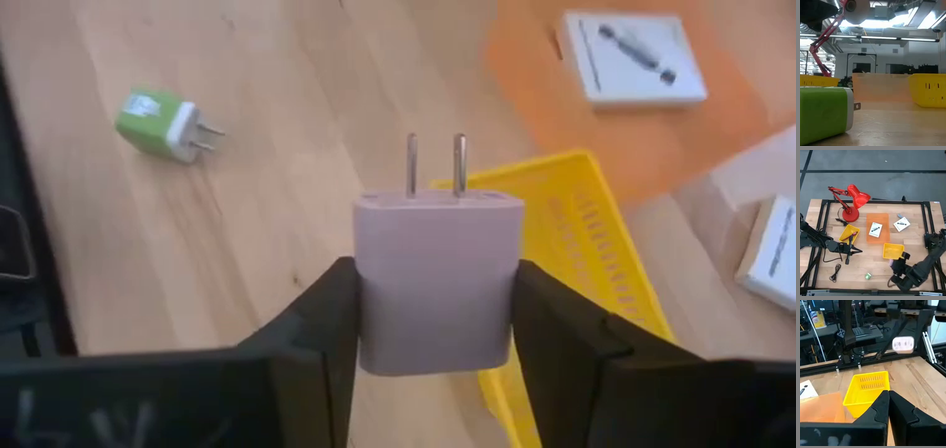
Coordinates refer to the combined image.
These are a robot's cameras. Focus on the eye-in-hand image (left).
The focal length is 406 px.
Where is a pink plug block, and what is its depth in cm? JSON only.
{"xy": [435, 280], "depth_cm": 9.4}
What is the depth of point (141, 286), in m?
0.239
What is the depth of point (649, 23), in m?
0.351
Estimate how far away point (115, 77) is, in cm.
27.3
